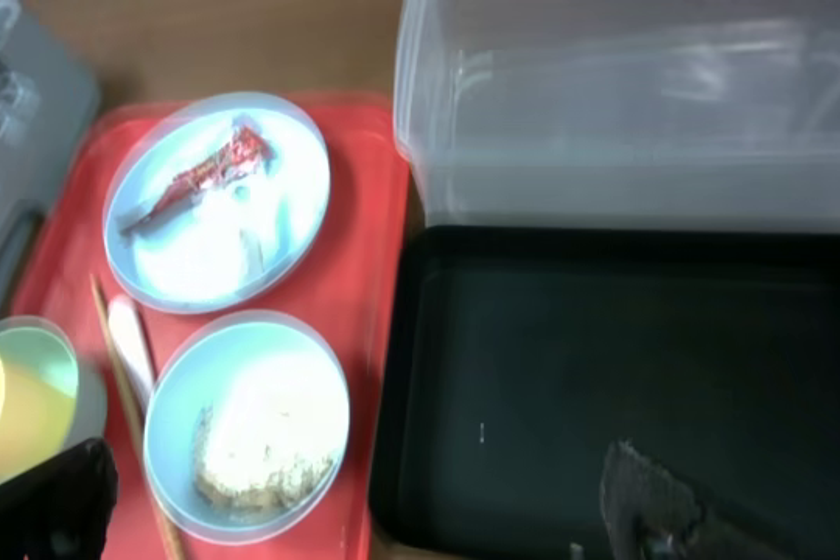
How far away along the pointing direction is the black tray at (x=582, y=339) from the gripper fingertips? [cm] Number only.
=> 18.6
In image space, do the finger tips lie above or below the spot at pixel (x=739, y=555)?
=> above
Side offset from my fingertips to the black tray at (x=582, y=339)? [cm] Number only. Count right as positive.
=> 13.2
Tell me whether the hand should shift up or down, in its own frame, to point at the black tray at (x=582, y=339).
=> down
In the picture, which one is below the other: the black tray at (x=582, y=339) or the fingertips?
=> the fingertips
